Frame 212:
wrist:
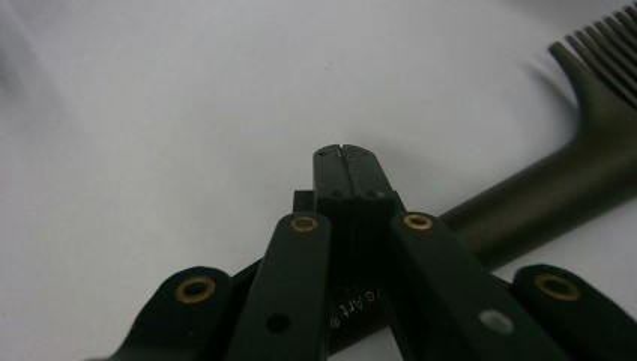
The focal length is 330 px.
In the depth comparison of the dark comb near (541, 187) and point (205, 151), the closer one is the dark comb near (541, 187).
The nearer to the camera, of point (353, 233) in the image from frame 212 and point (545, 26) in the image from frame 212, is point (353, 233) in the image from frame 212.
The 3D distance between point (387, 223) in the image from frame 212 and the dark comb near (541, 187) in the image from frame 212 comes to 46 millimetres.
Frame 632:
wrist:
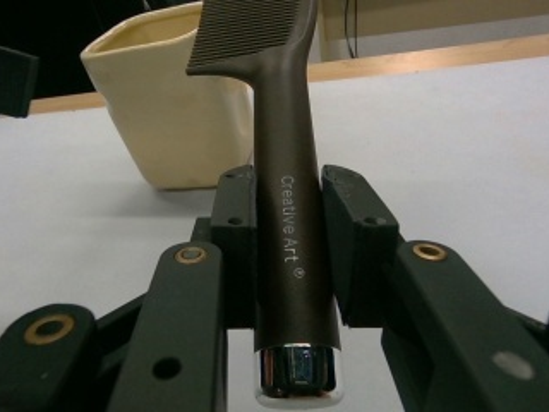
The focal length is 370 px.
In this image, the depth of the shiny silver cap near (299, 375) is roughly 70 millimetres.
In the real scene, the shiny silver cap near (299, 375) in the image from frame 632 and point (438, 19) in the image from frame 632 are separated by 1609 millimetres, point to point.
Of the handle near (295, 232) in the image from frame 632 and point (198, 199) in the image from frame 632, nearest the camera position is the handle near (295, 232) in the image from frame 632.
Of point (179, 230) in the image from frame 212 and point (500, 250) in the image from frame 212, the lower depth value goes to point (500, 250) in the image from frame 212.
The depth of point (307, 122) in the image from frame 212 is 121 millimetres.
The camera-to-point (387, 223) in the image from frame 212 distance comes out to 76 millimetres.
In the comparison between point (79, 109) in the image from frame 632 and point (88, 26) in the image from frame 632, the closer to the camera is point (79, 109) in the image from frame 632.
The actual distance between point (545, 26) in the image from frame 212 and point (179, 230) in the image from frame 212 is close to 146 millimetres.
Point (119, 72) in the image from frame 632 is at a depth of 217 millimetres.
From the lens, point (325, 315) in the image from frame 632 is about 78 millimetres away.
